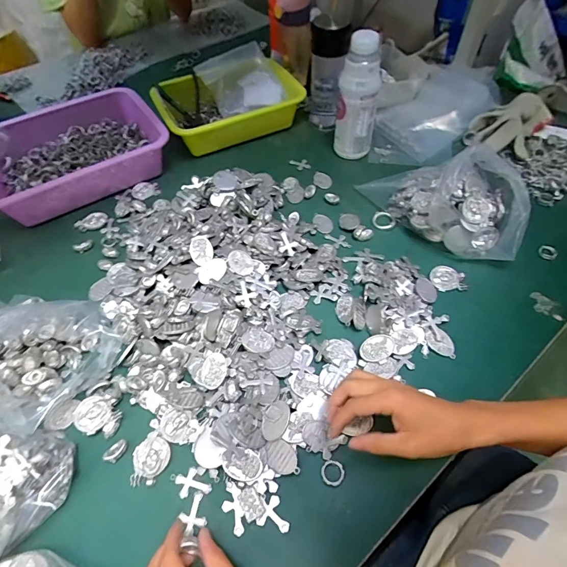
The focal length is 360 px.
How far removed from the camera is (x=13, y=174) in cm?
64.3

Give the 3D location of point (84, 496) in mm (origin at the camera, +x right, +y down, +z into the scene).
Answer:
(-204, 219, 370)

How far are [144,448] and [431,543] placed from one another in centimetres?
34.8

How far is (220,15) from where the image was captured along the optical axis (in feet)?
3.451

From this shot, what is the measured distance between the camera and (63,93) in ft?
2.641

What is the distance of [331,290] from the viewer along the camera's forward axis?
19.93 inches

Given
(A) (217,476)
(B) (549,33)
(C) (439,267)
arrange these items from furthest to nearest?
(B) (549,33) > (C) (439,267) > (A) (217,476)

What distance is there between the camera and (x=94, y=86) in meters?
0.818

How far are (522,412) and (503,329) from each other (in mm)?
154

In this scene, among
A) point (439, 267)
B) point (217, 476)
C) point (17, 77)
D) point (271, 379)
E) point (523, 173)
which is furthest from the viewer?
point (17, 77)

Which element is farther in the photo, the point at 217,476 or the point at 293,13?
the point at 293,13

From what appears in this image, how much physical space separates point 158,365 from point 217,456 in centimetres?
13.1

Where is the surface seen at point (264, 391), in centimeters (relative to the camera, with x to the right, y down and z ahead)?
(-2.2, 12.5, 41.6)

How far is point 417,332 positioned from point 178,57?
0.901 meters

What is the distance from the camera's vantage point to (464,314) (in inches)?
18.65

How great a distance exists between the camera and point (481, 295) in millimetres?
495

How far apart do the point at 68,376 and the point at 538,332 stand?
1.930ft

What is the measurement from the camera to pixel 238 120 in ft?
2.029

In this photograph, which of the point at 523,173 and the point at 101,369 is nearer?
the point at 101,369

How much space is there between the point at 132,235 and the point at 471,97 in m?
0.688

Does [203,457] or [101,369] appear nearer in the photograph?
[203,457]

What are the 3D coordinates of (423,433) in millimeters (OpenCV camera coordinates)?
(123, 132, 316)

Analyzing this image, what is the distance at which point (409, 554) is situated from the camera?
0.416 m
